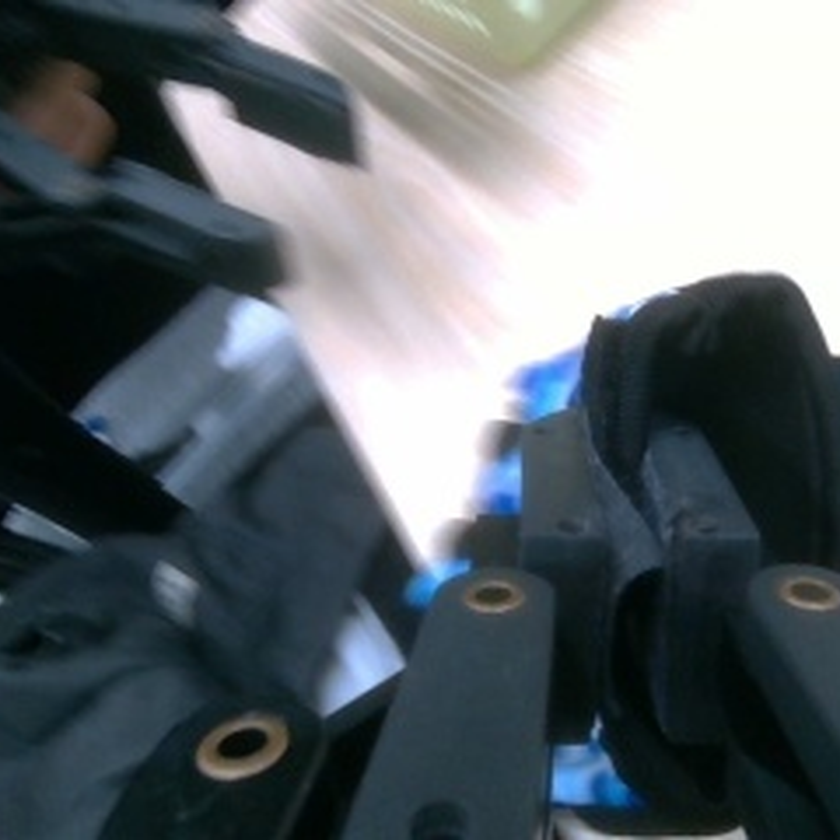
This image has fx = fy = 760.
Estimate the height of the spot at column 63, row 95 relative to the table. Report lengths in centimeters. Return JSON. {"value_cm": 9.7}
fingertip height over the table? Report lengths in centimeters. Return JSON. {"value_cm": 5.9}
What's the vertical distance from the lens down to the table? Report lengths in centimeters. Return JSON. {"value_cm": 15.0}
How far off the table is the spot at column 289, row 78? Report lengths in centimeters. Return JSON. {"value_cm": 7.7}
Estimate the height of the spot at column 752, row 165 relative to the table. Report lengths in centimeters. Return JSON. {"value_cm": 0.0}
